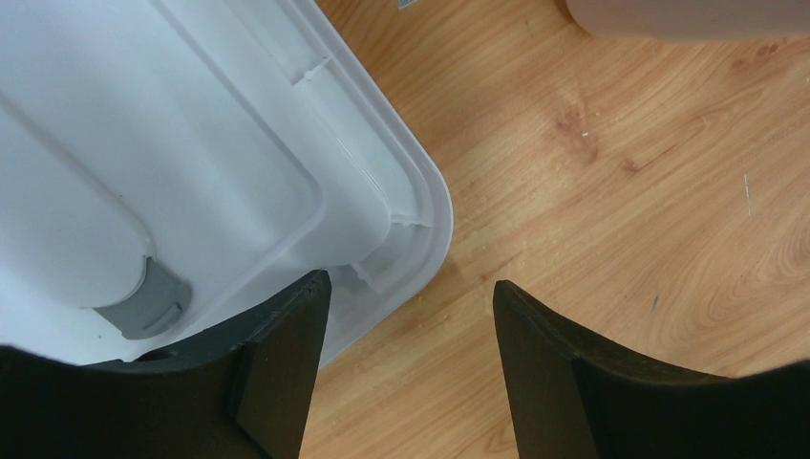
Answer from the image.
what's the side-to-side gap from the fingers to the grey end latch
Measure in millimeters. A rough figure will do.
left: 96 millimeters
How far to go forward till I'm level with the lid? Measure in millimeters. A rough figure will do.
roughly 25 millimeters
Is the lid leftward or rightward of the gripper?
left
What's the distance from my viewpoint to the grey end latch? Measure in millimeters. A rough figure will do.
roughly 150 millimeters
